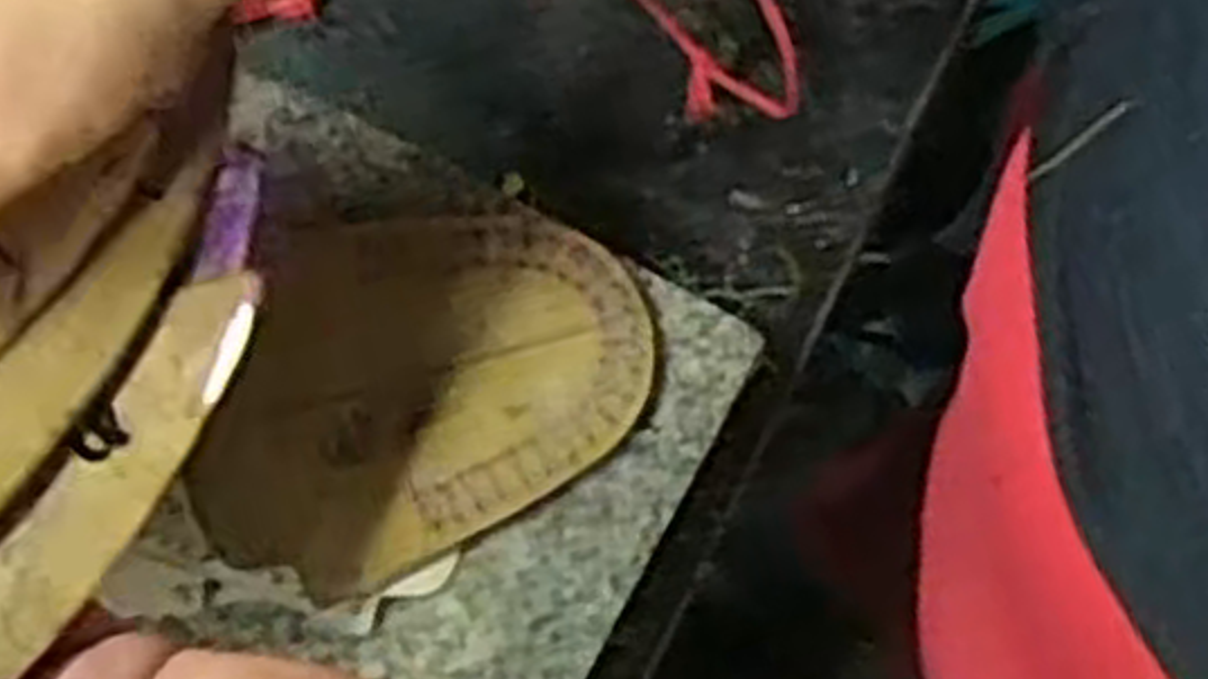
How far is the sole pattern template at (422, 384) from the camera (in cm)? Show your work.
Edge pixels: (219, 410), (644, 407)
Real span ≈ 11.2 cm
Span in the image = √((644 − 219)² + (410 − 407)²) = 425 px
Focal length ≈ 1670 px
Depth = focal length × real span ÷ span in the image = 1670 × 11.2 ÷ 425 = 44.0 cm
